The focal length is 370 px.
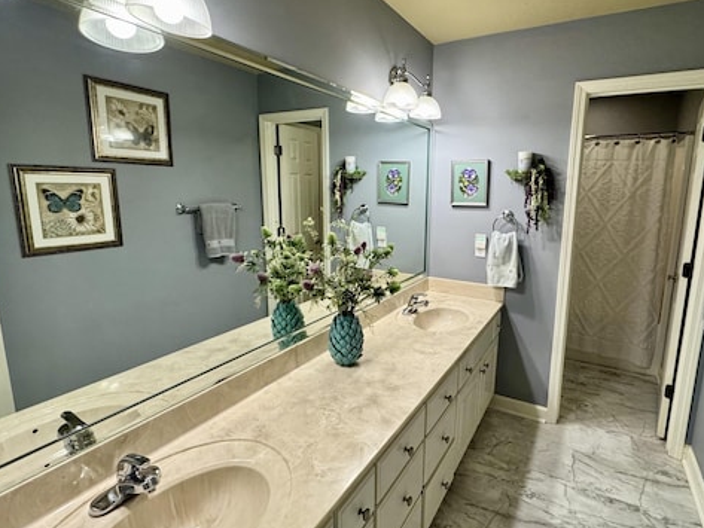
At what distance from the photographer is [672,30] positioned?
1.68 meters

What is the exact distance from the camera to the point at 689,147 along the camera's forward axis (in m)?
2.37

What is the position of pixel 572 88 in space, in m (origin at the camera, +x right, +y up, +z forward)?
(1.25, 0.99, 1.96)

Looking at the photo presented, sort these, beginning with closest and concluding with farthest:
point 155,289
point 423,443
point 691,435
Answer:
point 155,289 < point 423,443 < point 691,435

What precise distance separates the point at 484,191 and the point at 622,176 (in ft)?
4.94

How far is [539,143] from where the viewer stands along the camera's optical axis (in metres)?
2.08

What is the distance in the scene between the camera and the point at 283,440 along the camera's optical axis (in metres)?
1.08

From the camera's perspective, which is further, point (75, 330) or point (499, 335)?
point (499, 335)

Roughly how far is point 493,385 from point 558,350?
19.2 inches

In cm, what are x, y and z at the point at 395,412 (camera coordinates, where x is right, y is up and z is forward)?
(15, -46, 118)

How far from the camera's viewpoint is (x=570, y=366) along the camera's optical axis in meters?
3.13

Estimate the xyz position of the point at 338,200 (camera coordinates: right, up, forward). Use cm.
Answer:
(-5, 31, 181)

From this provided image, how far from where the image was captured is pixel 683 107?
2541mm

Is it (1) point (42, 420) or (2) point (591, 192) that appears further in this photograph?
(2) point (591, 192)

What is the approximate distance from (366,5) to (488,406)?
2535mm

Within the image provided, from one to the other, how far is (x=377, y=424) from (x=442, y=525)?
3.23ft

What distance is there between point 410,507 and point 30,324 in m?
1.26

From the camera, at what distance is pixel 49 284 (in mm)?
919

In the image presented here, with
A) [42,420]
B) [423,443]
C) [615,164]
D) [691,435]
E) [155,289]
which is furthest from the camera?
[615,164]

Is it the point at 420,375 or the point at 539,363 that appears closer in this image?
the point at 420,375

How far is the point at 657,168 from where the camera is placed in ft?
8.77

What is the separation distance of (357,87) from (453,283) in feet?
4.56

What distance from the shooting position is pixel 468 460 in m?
2.10
